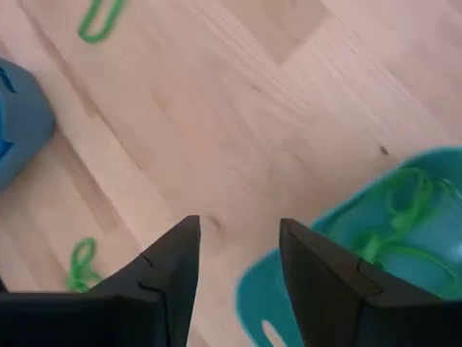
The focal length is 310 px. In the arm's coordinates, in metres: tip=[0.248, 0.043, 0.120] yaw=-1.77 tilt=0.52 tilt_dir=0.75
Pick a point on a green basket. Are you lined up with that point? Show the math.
Green basket: at (443, 260)
Spot straight below the gripper: (301, 190)
Error right in the image ≈ 0.086 m
Error up in the image ≈ -0.041 m
Image right, in the arm's axes = (cos(yaw), sin(yaw)) = (cos(-1.77), sin(-1.77)) = (-0.198, -0.980)
Image up, in the arm's axes = (-sin(yaw), cos(yaw)) = (0.980, -0.198)
Move = error right · image right + error up · image up = 0.086 · (-0.198, -0.980) + (-0.041) · (0.980, -0.198) = (-0.057, -0.076) m
Target = tip + move = (0.248, 0.043) + (-0.057, -0.076) = (0.191, -0.033) m
Length of the move = √((-0.057)² + (-0.076)²) = 0.095 m
Lined up (within 0.02 m)? 0.095 ≥ 0.02, so no
